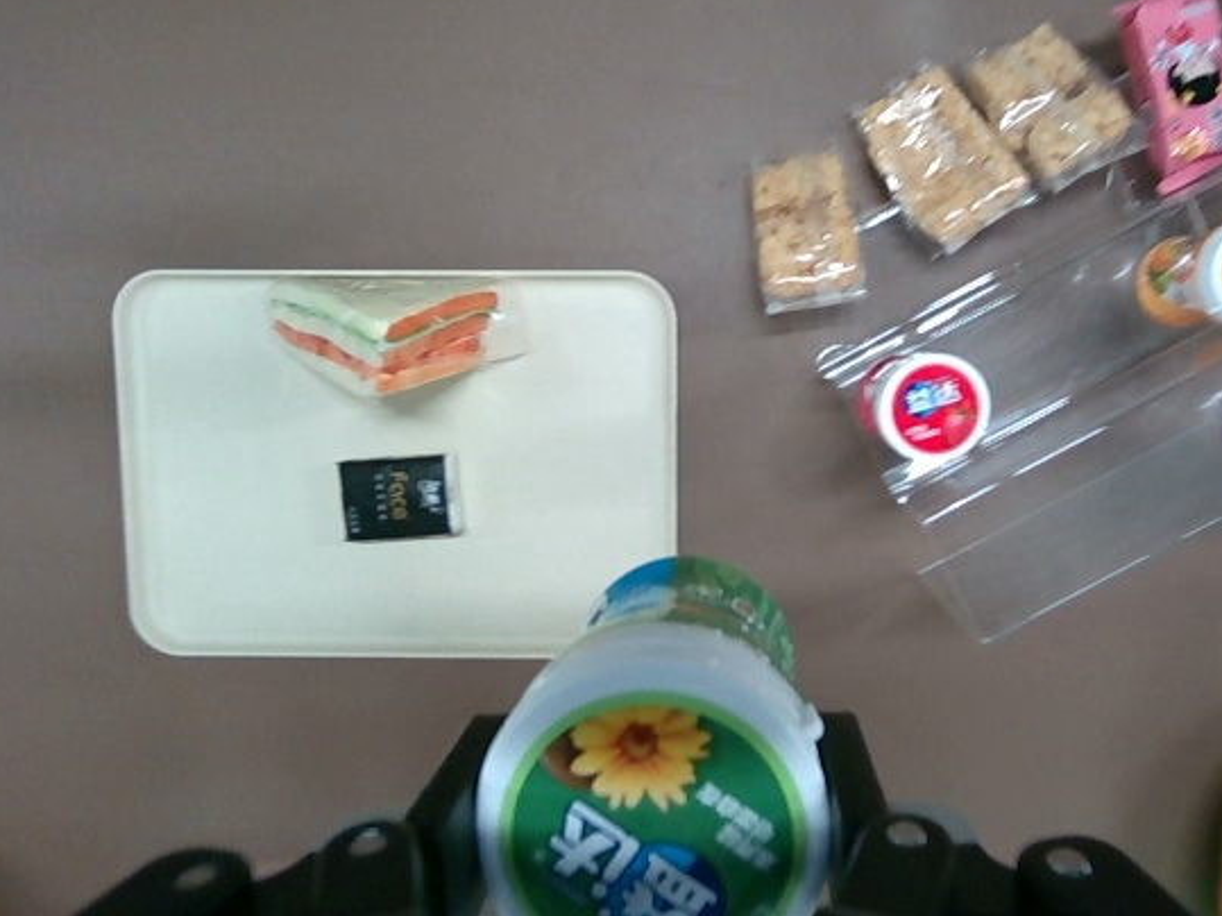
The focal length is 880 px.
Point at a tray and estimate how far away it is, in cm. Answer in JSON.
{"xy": [243, 567], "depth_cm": 60.8}
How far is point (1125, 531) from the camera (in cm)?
61.1
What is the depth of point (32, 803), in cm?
62.3
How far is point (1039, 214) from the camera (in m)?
0.587
